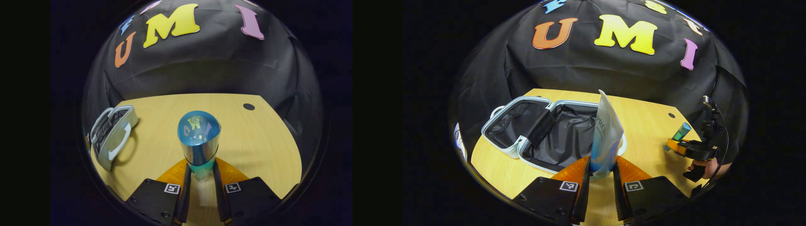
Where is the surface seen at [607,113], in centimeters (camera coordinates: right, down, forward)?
(0.3, -0.1, 9.2)

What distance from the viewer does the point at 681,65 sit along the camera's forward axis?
42.5 cm

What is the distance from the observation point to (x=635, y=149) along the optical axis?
12.19 inches

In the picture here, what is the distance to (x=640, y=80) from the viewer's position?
55.5 centimetres

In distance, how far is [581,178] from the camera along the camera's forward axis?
0.247ft

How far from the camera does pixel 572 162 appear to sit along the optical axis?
0.224 m

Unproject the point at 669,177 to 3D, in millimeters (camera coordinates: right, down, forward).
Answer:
(213, 235, 209)

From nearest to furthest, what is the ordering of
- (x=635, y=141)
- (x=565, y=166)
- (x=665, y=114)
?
(x=565, y=166) < (x=635, y=141) < (x=665, y=114)

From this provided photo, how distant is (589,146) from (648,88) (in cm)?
53.8

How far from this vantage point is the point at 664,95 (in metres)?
0.604

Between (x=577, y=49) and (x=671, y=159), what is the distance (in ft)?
2.472

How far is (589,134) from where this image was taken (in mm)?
321

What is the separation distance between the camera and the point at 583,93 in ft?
2.025

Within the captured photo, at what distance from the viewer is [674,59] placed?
0.415 meters

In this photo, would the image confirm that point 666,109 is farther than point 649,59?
Yes

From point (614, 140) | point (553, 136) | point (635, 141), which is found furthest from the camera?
point (635, 141)

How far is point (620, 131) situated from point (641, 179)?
59 mm

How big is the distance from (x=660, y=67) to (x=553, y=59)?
0.666 metres

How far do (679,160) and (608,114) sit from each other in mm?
398

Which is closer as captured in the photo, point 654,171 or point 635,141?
point 654,171

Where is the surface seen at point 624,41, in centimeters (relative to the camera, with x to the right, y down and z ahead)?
(11.4, -45.5, 39.8)

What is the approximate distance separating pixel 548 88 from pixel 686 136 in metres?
0.928

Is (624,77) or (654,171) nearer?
(654,171)
